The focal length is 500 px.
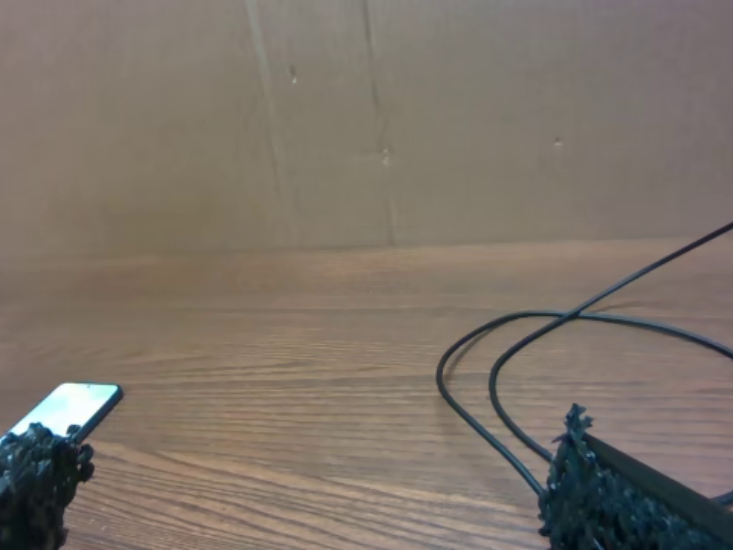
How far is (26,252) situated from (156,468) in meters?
0.705

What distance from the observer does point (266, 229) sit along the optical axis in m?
0.700

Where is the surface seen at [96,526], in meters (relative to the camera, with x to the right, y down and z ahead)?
(-0.178, 0.166, 0.310)

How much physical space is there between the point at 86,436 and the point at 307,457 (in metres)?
0.198

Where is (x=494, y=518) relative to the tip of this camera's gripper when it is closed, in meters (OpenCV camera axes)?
(0.082, 0.104, 0.195)

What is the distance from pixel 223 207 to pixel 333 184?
17.4cm

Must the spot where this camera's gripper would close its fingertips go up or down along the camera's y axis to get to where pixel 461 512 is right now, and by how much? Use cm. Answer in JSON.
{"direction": "down", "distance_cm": 10.4}

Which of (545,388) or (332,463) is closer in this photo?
(332,463)

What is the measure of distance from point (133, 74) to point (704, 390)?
0.709 meters

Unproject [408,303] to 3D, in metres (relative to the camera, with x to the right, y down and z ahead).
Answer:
(0.042, 0.029, 0.520)

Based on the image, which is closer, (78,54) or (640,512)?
(640,512)

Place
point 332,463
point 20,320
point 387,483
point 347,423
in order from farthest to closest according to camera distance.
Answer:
point 20,320
point 347,423
point 332,463
point 387,483

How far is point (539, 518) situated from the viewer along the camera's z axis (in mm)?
286

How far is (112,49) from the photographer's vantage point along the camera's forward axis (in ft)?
2.080

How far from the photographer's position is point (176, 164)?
0.688 meters

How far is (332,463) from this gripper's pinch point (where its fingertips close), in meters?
0.263

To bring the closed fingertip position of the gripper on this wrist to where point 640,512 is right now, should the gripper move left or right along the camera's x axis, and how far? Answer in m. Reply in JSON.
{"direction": "right", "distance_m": 0.049}

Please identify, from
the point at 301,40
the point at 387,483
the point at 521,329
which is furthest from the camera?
the point at 301,40

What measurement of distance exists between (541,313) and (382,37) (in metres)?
0.342

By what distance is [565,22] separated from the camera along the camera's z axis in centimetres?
51.0

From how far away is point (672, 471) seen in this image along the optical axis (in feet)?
1.001

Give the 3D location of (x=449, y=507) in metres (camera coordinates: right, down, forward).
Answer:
(0.048, 0.137, 0.298)

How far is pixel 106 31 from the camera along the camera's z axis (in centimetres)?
62.5

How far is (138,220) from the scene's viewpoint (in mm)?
749

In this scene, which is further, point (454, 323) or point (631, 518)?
point (454, 323)

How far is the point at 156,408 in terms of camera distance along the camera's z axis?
1.360 feet

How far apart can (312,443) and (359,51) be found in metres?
0.432
